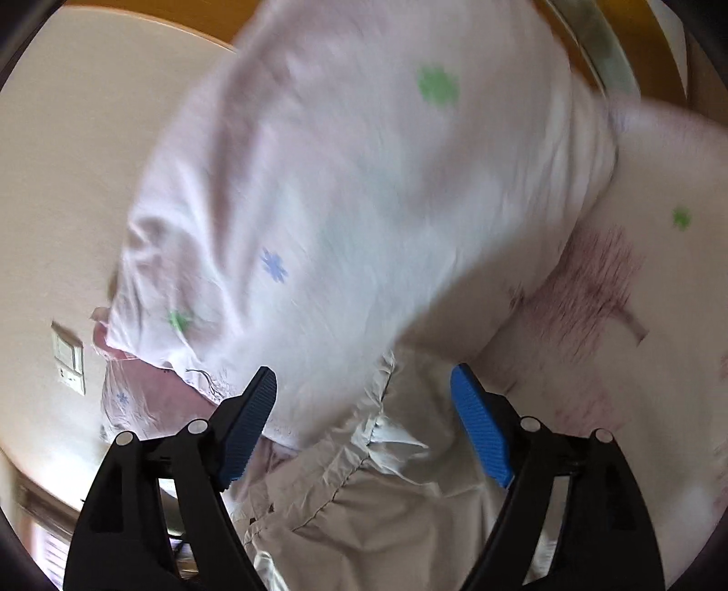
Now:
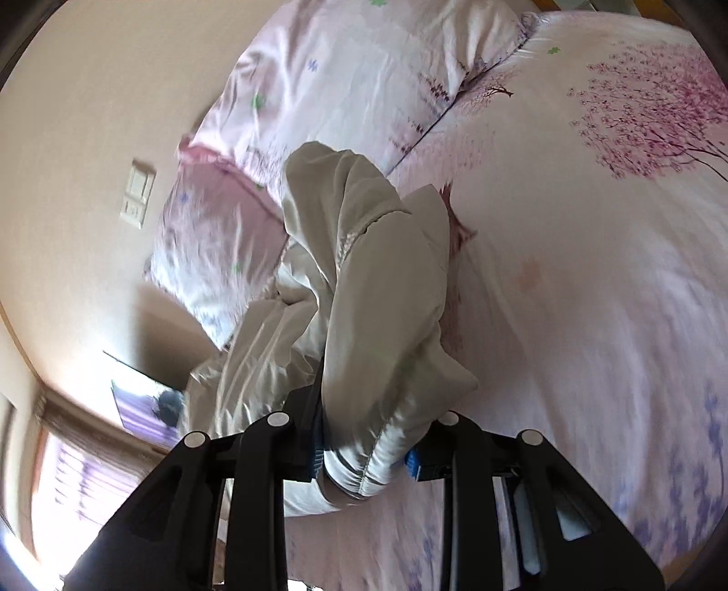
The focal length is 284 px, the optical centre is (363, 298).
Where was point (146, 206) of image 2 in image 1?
[83, 376]
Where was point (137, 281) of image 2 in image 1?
[97, 439]
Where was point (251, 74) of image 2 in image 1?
[154, 267]
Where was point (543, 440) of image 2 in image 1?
on the gripper
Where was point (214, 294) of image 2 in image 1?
hidden
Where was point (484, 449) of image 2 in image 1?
on the gripper
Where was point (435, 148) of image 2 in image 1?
hidden
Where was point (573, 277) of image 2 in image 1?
out of view
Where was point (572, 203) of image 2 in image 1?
out of view
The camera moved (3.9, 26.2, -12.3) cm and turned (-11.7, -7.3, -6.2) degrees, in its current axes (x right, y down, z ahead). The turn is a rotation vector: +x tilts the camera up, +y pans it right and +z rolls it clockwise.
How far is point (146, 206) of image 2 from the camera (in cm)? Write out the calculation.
Same point in image 1: (83, 376)
Lens distortion: too large to triangulate
Depth by eye ≈ 54.5 cm
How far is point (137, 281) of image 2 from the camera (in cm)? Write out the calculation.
Same point in image 1: (97, 439)
Lens distortion: too large to triangulate
Depth by eye ≈ 70.3 cm
